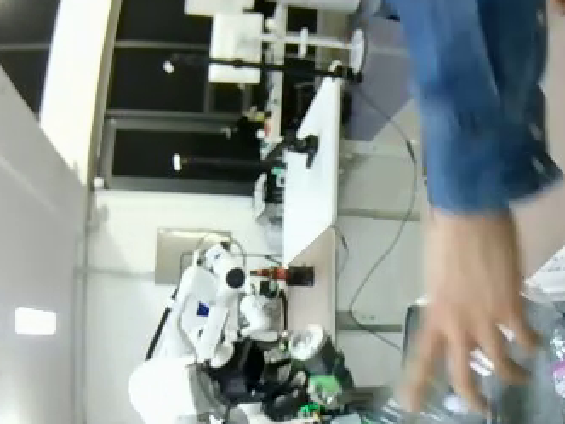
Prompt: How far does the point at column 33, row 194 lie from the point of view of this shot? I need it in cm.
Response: Approximately 430.1 centimetres

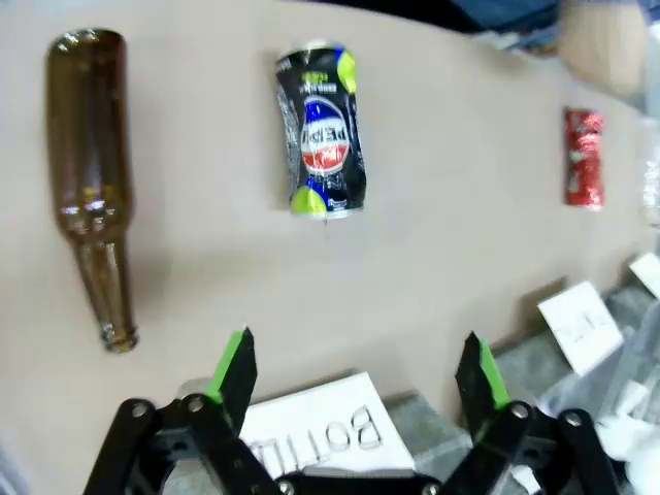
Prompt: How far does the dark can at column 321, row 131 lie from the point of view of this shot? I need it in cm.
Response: Approximately 22.5 centimetres

